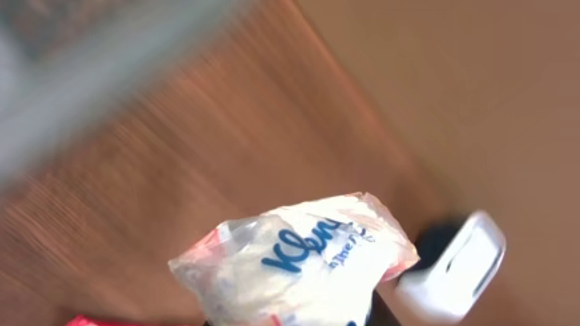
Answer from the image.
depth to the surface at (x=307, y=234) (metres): 0.076
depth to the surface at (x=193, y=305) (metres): 0.403
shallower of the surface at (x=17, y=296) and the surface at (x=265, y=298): surface at (x=265, y=298)
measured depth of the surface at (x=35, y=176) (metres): 0.344
